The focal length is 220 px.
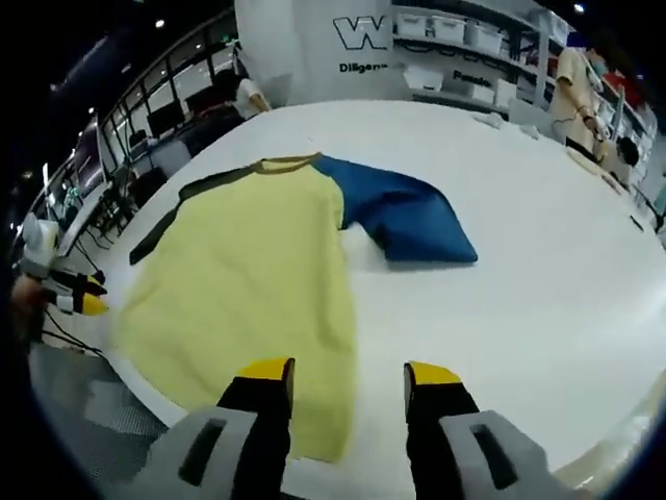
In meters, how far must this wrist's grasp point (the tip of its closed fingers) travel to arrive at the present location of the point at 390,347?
0.047

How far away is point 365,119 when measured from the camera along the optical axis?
56.7 cm

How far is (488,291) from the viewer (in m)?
0.184

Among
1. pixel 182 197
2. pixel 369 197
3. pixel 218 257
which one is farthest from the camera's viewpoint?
pixel 182 197

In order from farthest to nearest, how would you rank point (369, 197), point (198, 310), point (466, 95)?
point (466, 95) → point (369, 197) → point (198, 310)

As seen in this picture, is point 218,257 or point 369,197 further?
point 369,197

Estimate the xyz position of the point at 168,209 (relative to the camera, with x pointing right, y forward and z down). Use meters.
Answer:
(-0.398, 0.366, -0.115)

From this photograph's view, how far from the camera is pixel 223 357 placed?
0.163m

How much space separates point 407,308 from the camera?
0.185 meters

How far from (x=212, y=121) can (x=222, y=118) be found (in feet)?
0.408

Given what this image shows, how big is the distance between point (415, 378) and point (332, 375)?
87 millimetres

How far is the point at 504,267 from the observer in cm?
19.9

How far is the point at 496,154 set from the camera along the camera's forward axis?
396 mm

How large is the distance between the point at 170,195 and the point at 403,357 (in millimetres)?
613

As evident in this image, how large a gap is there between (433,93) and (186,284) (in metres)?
2.212

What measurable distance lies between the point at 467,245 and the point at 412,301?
0.094 m

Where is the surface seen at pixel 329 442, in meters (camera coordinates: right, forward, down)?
(-0.011, 0.117, 0.129)

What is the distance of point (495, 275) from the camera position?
0.639 feet

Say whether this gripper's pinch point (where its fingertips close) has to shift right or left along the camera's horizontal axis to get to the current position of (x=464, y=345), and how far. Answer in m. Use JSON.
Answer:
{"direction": "right", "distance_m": 0.089}

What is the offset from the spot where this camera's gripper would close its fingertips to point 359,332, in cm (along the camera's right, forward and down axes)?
(0.1, 4.8, 0.4)

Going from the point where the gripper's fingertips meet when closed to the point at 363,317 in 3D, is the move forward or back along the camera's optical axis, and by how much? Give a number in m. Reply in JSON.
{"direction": "forward", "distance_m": 0.057}

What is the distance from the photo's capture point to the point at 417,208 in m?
0.253

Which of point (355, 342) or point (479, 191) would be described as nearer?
point (355, 342)

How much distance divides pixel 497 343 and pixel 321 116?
2.589ft

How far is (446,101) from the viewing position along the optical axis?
1754 millimetres

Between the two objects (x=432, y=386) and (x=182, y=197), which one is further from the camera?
(x=182, y=197)

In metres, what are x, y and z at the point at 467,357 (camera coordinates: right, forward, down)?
(0.101, 0.148, 0.080)
